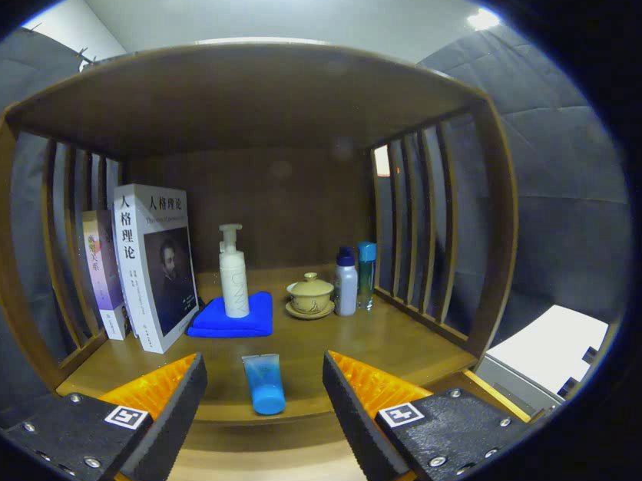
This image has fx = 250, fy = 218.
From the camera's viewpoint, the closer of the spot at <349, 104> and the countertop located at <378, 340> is the spot at <349, 104>.
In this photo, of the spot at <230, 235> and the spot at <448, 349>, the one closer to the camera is the spot at <448, 349>.
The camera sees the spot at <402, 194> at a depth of 467 mm.
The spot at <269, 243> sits 518 mm from the camera.
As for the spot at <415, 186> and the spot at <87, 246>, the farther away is the spot at <415, 186>.
